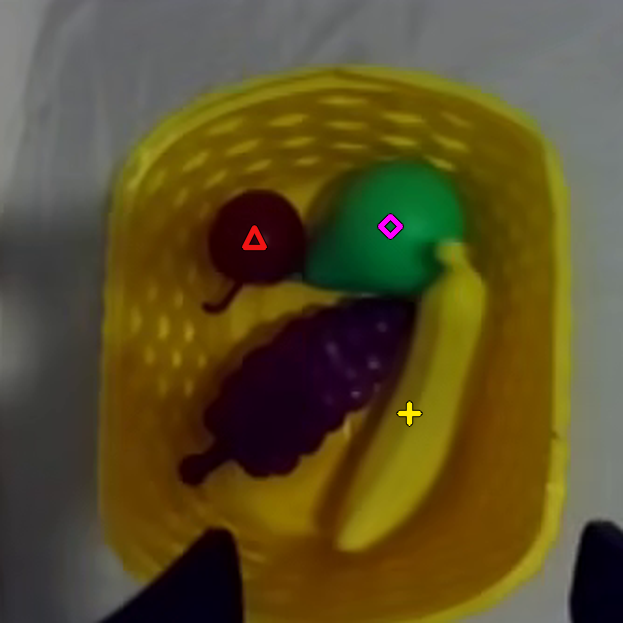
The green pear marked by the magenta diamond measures 5.8 centimeters across.
